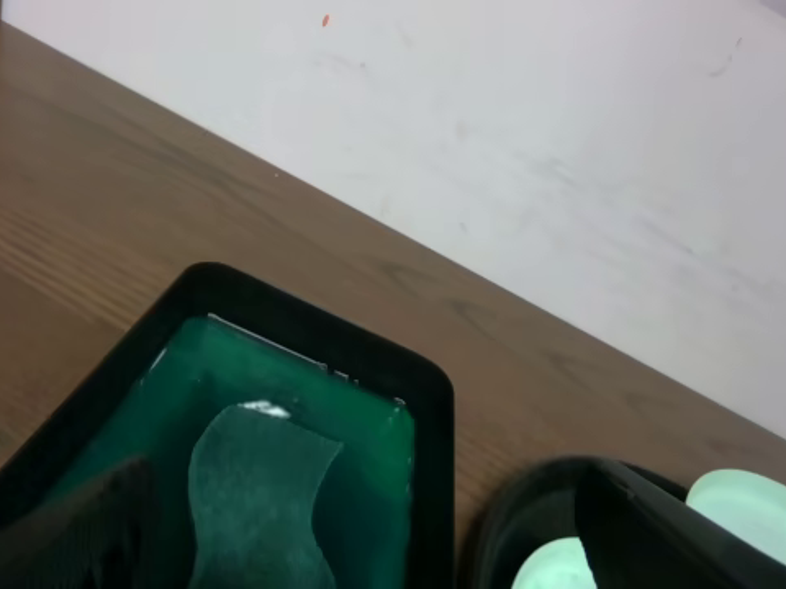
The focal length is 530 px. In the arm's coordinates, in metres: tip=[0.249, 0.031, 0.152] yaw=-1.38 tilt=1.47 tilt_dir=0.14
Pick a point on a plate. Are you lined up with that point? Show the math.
Plate: at (745, 501)
Where the gripper would land, going straight down: below the picture
Offset right in the picture ≈ 0.380 m
Offset up in the picture ≈ 0.196 m
Picture right, in the arm's axes = (cos(yaw), sin(yaw)) = (cos(-1.38), sin(-1.38)) = (0.190, -0.982)
Picture up, in the arm's axes = (-sin(yaw), cos(yaw)) = (0.982, 0.190)
Move = offset right · picture right + offset up · picture up = 0.380 · (0.190, -0.982) + 0.196 · (0.982, 0.190) = (0.265, -0.336) m
New position = tip + move = (0.249, 0.031) + (0.265, -0.336) = (0.514, -0.305) m
Distance to move = √(0.265² + (-0.336)²) = 0.428 m
Lined up (within 0.02 m)? 0.428 ≥ 0.02, so no
